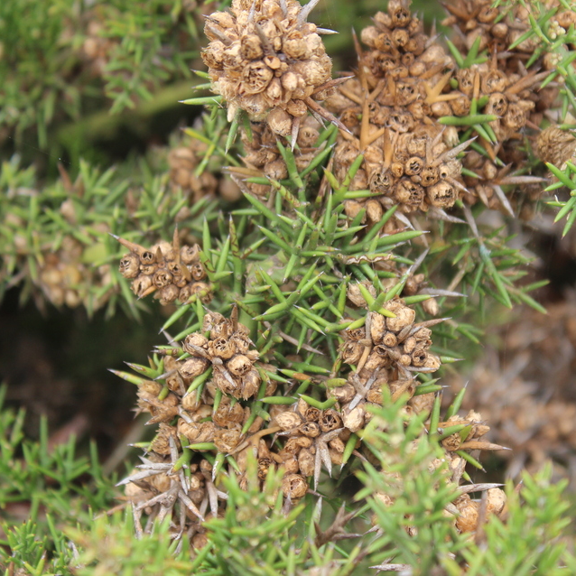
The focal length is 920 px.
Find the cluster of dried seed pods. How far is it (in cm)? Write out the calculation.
Pixel: (274, 432)
Opposite edges: (124, 480), (478, 416)
Size in the image = √((478 − 124)² + (480 − 416)²) = 360 px
True size ≈ 6.9 cm
Depth = focal length × true size ÷ size in the image = 920 × 6.9 ÷ 360 = 17.6 cm
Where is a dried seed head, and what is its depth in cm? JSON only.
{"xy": [265, 59], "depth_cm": 16.4}
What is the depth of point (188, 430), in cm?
17.8
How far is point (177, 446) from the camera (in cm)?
18.2
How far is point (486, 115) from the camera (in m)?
0.184
